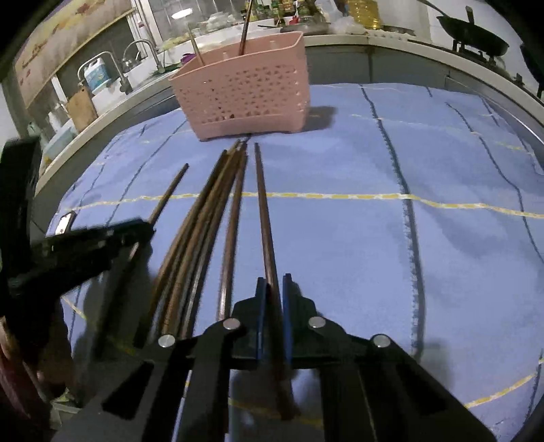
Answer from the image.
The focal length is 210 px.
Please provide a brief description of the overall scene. The photo shows a kitchen in which a surface is covered with a blue striped cloth holding several long, thin sticks and a pink woven basket. Black gripper fingers extend into the foreground, and another black device is visible at the left. A counter with a sink, a faucet and a dark pan runs along the background.
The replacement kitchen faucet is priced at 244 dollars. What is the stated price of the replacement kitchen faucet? The stated price of the replacement kitchen faucet is 244 dollars.
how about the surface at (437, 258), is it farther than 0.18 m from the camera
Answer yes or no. No.
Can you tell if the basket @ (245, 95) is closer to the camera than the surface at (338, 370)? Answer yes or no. No.
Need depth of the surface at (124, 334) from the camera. 0.124 m.
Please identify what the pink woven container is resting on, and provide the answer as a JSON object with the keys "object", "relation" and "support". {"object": "pink woven container", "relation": "on", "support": "blue cloth with yellow and dark stripes"}
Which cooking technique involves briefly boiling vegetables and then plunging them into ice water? Blanching.
